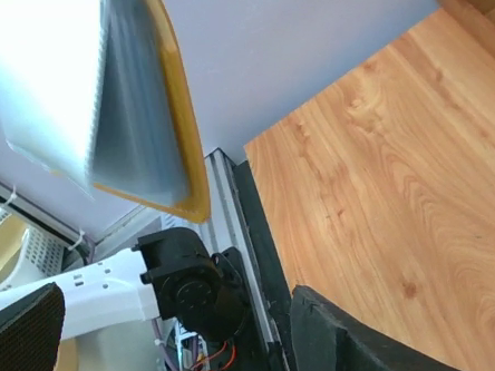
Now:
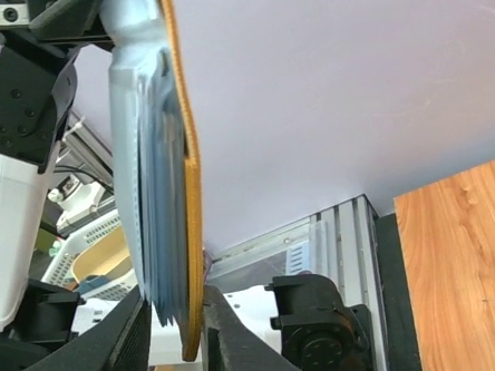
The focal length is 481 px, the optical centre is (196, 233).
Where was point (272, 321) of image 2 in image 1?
[142, 277]
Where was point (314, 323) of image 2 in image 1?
[180, 270]
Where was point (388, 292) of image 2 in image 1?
[253, 230]
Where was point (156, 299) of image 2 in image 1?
moved
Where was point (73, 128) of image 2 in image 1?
out of view
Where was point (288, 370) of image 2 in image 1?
on the gripper
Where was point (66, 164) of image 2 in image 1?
out of view
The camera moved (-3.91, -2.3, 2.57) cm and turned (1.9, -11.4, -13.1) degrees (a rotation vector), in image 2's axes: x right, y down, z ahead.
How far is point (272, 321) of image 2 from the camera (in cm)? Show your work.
Same point in image 1: (142, 277)
Lens distortion: small
Without the rotation = (142, 277) rotated by (-1.9, 11.4, 13.1) degrees = (227, 290)
Shift in x = 227 - 272 = -45 px
Pixels from centre = 227 - 196 = 31 px
Depth = (focal length * move right - pixels from centre * move ahead) / shift = (481 * (-3.91) - 31 * 2.57) / (-45) = (-1880.71 - 79.67) / (-45) = -1960.38 / (-45) = 43.6 cm
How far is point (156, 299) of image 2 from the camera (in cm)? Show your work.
Same point in image 1: it moved, so can't triangulate
Estimated depth ≈ 13.7 cm
